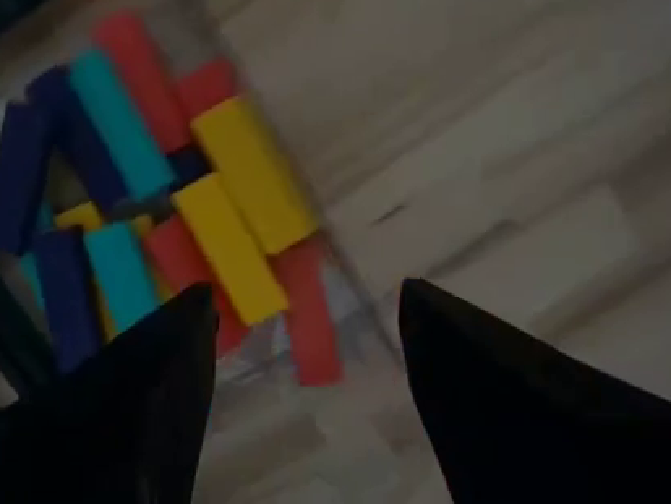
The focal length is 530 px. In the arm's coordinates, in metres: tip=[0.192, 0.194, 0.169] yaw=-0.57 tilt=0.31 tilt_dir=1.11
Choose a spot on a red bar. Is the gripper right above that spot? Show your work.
Red bar: pixel (299, 261)
Going straight down, the gripper lands at: (300, 244)
Gap right in the image ≈ -0.001 m
Gap up in the image ≈ -0.010 m
Image right, in the arm's axes = (cos(yaw), sin(yaw)) = (cos(-0.57), sin(-0.57)) = (0.842, -0.540)
Image up, in the arm's axes = (-sin(yaw), cos(yaw)) = (0.540, 0.842)
Move = gap right × image right + gap up × image up = -0.001 × (0.842, -0.540) + (-0.010) × (0.540, 0.842) = (-0.006, -0.008) m
New position = tip + move = (0.192, 0.194) + (-0.006, -0.008) = (0.186, 0.186) m
Distance to move = √((-0.006)² + (-0.008)²) = 0.010 m
Lined up (within 0.02 m)? 0.010 < 0.02, so yes
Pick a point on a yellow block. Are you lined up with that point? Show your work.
Yellow block: pixel (208, 211)
Going straight down, the gripper lands at: (300, 244)
Gap right in the image ≈ -0.045 m
Gap up in the image ≈ 0.016 m
Image right, in the arm's axes = (cos(yaw), sin(yaw)) = (cos(-0.57), sin(-0.57)) = (0.842, -0.540)
Image up, in the arm's axes = (-sin(yaw), cos(yaw)) = (0.540, 0.842)
Move = gap right × image right + gap up × image up = -0.045 × (0.842, -0.540) + 0.016 × (0.540, 0.842) = (-0.029, 0.038) m
New position = tip + move = (0.192, 0.194) + (-0.029, 0.038) = (0.163, 0.232) m
Distance to move = √((-0.029)² + 0.038²) = 0.048 m
Lined up (within 0.02 m)? 0.048 ≥ 0.02, so no
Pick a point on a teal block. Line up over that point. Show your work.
Teal block: pixel (111, 109)
Going straight down, the gripper lands at: (300, 244)
Gap right in the image ≈ -0.093 m
Gap up in the image ≈ 0.067 m
Image right, in the arm's axes = (cos(yaw), sin(yaw)) = (cos(-0.57), sin(-0.57)) = (0.842, -0.540)
Image up, in the arm's axes = (-sin(yaw), cos(yaw)) = (0.540, 0.842)
Move = gap right × image right + gap up × image up = -0.093 × (0.842, -0.540) + 0.067 × (0.540, 0.842) = (-0.042, 0.107) m
New position = tip + move = (0.192, 0.194) + (-0.042, 0.107) = (0.150, 0.301) m
Distance to move = √((-0.042)² + 0.107²) = 0.115 m
Lined up already (within 0.02 m)? 0.115 ≥ 0.02, so no
